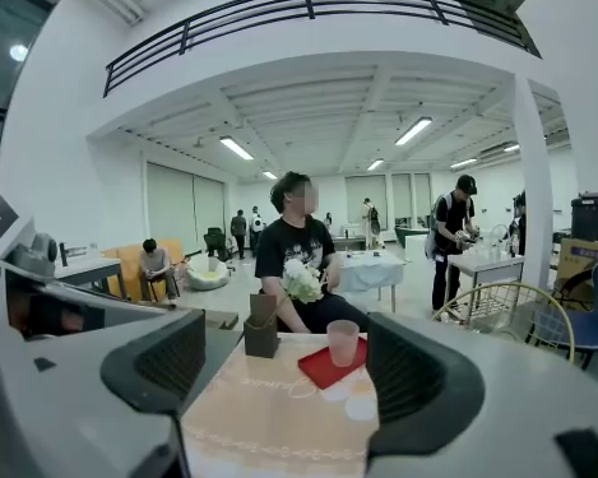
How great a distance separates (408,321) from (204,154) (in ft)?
14.71

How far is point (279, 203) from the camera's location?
1.03 m

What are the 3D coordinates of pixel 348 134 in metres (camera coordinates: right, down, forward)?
(1.016, -2.041, 3.426)

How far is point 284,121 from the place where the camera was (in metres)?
2.74

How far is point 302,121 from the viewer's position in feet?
9.20

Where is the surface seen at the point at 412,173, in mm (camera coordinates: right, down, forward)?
(3018, -1638, 4529)

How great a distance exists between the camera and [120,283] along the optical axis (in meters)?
1.10

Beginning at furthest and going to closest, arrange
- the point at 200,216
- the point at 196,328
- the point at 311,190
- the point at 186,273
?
the point at 200,216 → the point at 186,273 → the point at 311,190 → the point at 196,328

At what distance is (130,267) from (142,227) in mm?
746

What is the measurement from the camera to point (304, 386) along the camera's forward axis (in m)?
0.38

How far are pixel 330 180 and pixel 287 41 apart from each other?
3799mm

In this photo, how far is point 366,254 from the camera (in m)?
2.34

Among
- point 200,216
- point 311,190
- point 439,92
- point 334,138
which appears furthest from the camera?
point 200,216

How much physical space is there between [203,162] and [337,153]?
3320 millimetres

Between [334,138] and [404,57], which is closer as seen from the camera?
[404,57]

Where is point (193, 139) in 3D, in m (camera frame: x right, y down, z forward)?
(-1.862, -1.728, 2.814)

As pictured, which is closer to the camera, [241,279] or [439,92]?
[439,92]

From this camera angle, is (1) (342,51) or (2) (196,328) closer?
(2) (196,328)

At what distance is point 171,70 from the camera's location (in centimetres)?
123.4

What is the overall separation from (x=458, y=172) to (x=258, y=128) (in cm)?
536.9

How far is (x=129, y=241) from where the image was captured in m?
2.42

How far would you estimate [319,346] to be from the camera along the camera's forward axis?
0.52m

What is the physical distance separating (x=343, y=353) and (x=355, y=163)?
15.875ft
